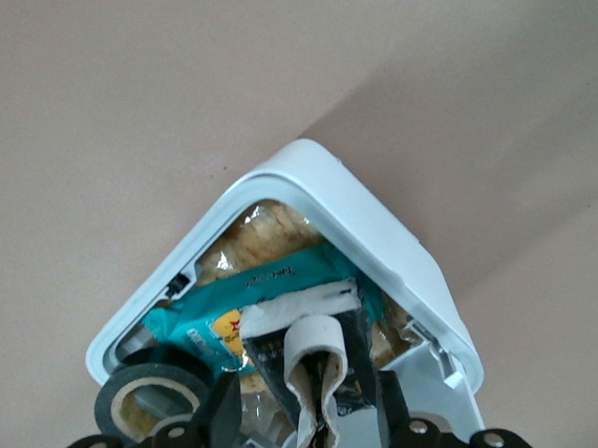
Tell the distance of the fingers tips to the teal packet. Use millimetres.
Distance is 69 mm.
Compute the distance along the gripper's forward axis from the finger tips to the tape roll. Use millimetres.
Still 37 mm.
lateral offset of the tape roll from the gripper fingers, in millimetres?
Estimate: 76 mm left.
